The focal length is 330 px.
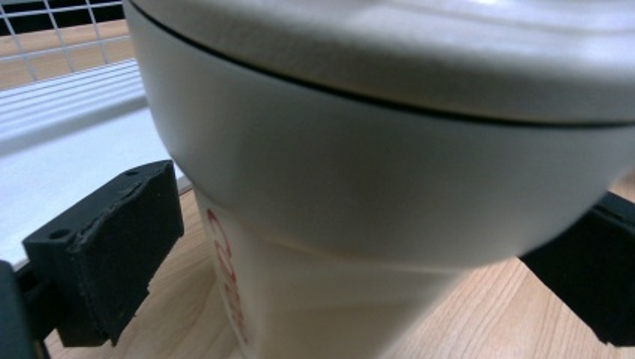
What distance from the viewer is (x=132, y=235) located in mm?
66

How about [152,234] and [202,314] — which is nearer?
[152,234]

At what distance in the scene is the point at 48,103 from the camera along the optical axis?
21.2 centimetres

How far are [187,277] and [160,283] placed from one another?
1.2 cm

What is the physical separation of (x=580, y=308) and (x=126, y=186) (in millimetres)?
98

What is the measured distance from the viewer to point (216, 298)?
0.151 metres

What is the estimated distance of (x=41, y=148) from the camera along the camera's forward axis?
0.597 feet

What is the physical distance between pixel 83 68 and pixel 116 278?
11.69 inches

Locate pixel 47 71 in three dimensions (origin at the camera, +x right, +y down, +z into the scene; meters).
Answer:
(-0.224, -0.090, 0.267)

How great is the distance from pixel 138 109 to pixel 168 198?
0.176 m

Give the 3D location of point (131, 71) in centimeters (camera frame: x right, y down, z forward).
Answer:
(-14.9, -8.7, 25.7)

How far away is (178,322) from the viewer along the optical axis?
0.460 ft

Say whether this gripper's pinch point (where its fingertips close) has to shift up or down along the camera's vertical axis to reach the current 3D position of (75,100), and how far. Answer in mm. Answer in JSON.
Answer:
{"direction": "up", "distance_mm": 55}

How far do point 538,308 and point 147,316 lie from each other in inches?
7.65

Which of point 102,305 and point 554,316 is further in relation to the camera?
point 554,316

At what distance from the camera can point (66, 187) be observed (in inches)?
6.52

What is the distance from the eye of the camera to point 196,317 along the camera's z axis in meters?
0.143

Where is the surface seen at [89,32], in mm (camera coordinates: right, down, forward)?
(-237, -154, 334)

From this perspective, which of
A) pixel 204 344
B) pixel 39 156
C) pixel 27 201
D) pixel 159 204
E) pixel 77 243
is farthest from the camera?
pixel 39 156

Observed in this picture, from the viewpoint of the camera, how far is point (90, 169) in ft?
0.578

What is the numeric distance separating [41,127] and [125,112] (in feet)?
0.150

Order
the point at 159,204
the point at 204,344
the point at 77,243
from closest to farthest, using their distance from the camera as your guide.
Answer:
the point at 77,243 → the point at 159,204 → the point at 204,344

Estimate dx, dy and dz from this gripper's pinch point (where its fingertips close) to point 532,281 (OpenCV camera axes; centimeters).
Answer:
(11.3, 5.6, 7.3)

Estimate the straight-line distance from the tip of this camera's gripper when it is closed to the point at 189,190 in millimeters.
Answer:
121

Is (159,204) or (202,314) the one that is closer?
(159,204)

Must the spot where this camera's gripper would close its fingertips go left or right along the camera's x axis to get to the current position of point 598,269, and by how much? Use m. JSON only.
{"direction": "right", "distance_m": 0.044}

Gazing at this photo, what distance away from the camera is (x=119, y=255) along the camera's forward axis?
62 mm
